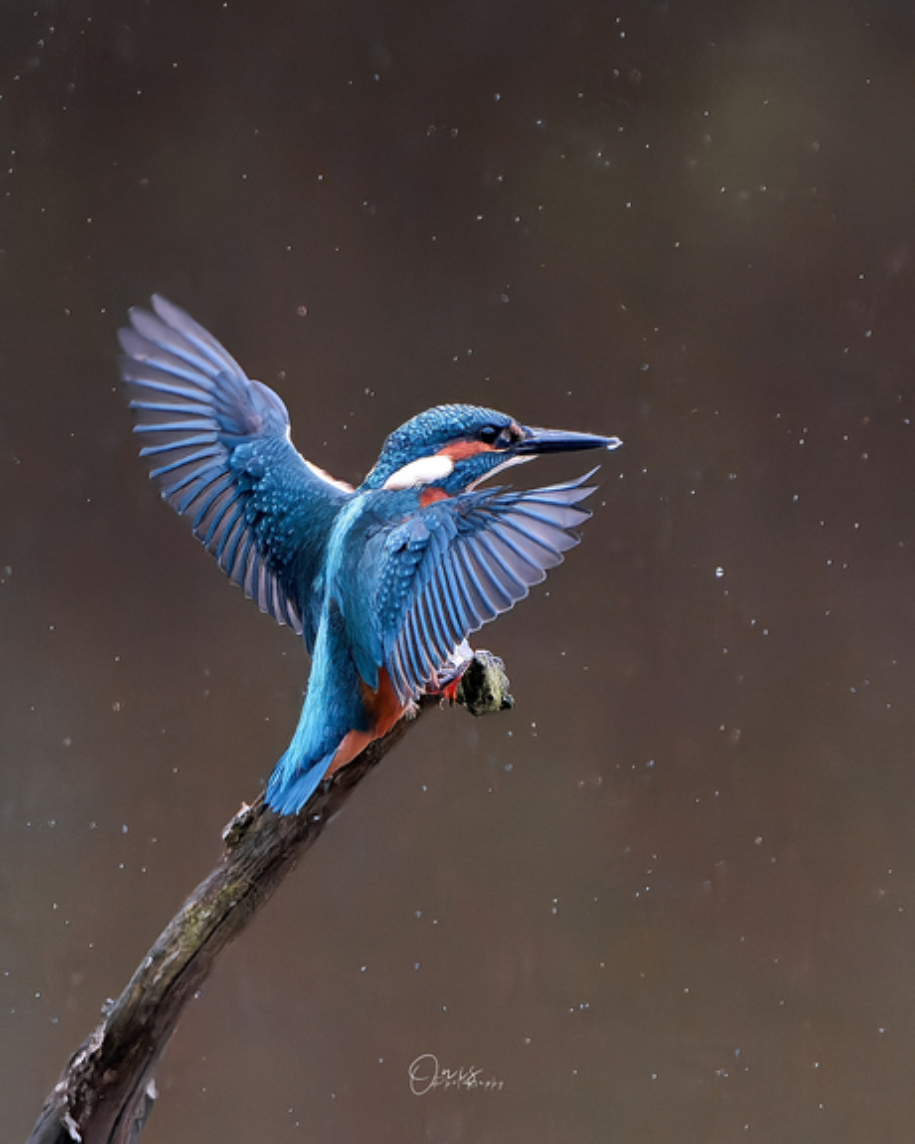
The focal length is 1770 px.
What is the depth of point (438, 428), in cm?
58.4
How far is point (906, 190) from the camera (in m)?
0.828
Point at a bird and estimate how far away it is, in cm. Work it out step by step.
Location: (347, 538)
Edges: (120, 359), (482, 625)
Span in pixels = √((482 − 120)² + (625 − 359)²) = 449 px
True span ≈ 14.8 cm
Depth = focal length × true span ÷ span in pixels = 1770 × 14.8 ÷ 449 = 58.3 cm
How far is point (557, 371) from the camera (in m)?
0.825
